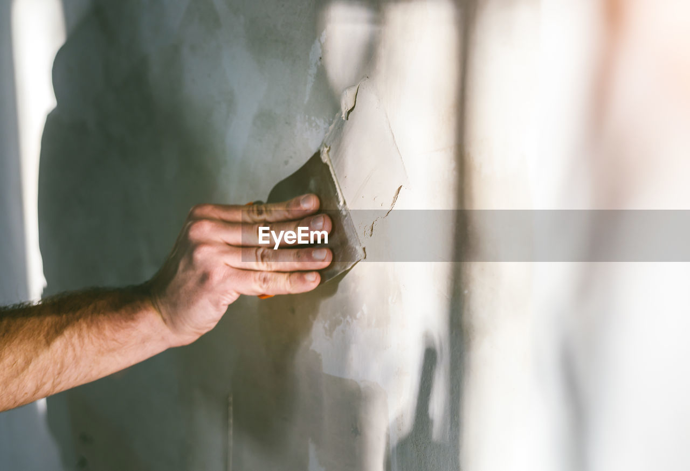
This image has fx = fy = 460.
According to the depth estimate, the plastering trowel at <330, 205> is 45.4 cm from the camera.
